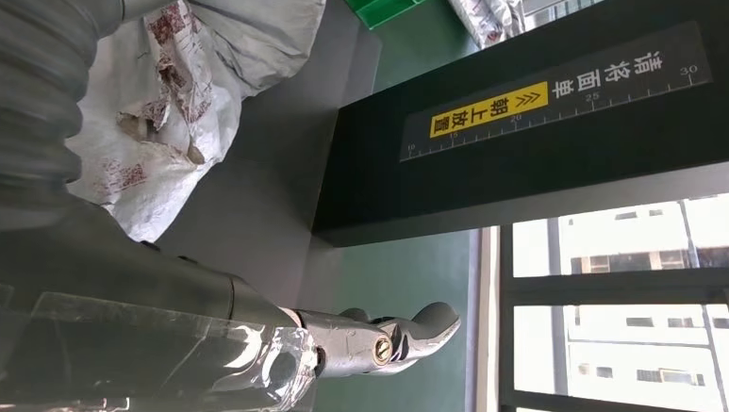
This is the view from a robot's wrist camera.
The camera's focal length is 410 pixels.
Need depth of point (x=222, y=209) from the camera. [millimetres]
287 mm
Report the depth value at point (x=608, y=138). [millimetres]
223 mm
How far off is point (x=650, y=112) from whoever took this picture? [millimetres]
215 mm
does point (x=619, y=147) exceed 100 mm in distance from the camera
yes
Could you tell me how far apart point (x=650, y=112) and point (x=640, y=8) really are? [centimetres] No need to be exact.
8 cm
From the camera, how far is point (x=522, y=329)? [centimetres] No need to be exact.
188 cm
